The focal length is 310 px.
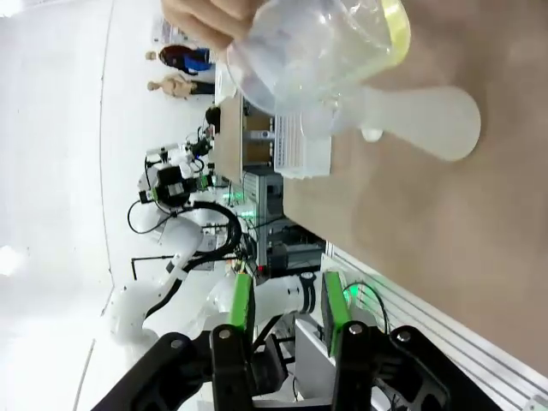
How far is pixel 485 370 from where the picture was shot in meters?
0.43

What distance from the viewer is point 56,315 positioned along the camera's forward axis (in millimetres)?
3969

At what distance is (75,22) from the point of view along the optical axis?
12.066ft

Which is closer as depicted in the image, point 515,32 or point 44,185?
point 515,32

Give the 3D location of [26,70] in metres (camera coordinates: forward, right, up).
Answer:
(3.545, -4.100, 2.301)

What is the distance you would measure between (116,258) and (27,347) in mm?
2109

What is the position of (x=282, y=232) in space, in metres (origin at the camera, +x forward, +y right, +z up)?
(2.415, 0.060, -0.175)

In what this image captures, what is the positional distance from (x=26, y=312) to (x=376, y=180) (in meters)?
5.76

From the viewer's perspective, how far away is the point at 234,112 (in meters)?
1.88

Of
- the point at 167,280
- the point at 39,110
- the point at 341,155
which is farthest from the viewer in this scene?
the point at 39,110

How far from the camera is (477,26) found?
0.989ft

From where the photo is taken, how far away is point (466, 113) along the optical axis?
1.042 ft

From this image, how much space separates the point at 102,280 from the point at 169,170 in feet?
16.00

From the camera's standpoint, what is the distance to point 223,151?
2264mm

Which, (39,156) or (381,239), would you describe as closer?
(381,239)

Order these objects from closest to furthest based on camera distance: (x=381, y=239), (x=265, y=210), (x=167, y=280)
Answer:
(x=381, y=239) < (x=167, y=280) < (x=265, y=210)

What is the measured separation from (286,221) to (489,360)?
5.319 feet

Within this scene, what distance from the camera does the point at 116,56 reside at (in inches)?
159.84

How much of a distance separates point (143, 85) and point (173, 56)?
996 millimetres

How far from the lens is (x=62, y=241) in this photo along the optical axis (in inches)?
166.72

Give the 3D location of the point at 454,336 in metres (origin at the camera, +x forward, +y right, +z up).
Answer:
(0.520, 0.363, -0.256)

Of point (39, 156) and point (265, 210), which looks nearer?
point (265, 210)

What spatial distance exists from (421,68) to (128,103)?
4.83 meters
